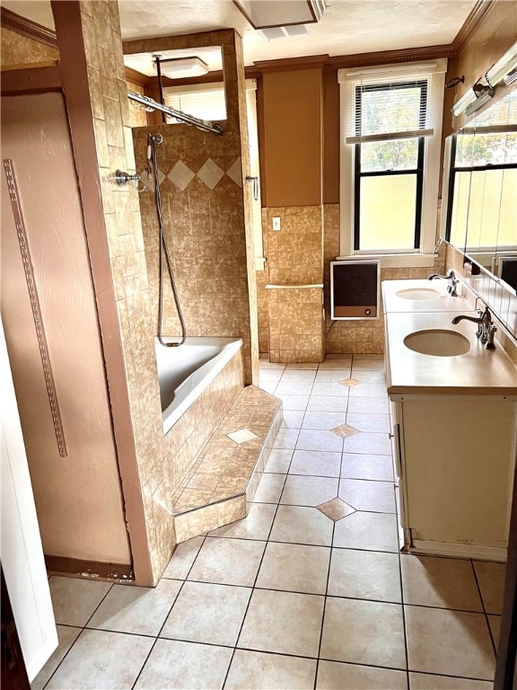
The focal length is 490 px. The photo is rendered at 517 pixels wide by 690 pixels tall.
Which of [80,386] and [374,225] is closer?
[80,386]

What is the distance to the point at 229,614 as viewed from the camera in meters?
1.93

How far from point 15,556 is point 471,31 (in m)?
4.03

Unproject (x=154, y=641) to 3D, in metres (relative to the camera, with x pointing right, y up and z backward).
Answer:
(-0.39, -1.10, -1.83)

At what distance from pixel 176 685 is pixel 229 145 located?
3.11 m

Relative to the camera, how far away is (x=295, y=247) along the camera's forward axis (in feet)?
15.0

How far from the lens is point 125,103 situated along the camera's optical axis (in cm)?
182

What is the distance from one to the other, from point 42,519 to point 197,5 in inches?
111

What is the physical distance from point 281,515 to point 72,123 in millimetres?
1987

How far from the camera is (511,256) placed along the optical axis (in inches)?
83.1

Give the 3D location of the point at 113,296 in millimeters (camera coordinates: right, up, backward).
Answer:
(-523, 177, -1767)

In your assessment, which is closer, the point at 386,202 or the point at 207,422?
the point at 207,422

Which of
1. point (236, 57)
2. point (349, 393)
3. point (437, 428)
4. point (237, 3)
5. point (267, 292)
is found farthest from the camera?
point (267, 292)

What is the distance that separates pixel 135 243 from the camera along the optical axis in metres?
1.91

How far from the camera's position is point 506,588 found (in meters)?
1.23

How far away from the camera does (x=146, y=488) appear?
6.59 feet

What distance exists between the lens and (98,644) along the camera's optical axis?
1.83m

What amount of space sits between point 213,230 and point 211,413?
1388 mm

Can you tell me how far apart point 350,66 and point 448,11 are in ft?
3.86

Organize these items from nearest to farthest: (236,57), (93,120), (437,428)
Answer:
(93,120) → (437,428) → (236,57)

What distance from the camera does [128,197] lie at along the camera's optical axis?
1.86m

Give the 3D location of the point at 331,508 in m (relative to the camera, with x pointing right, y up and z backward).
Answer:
(0.38, -0.85, -2.57)

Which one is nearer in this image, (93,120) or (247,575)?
(93,120)
